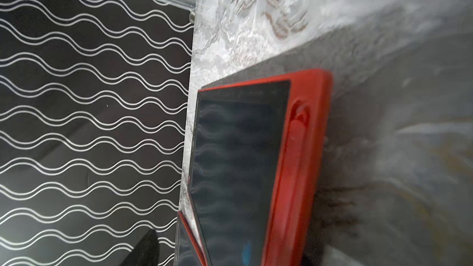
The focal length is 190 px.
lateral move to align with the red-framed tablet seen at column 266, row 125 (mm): right 25
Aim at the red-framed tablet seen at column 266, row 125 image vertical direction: up
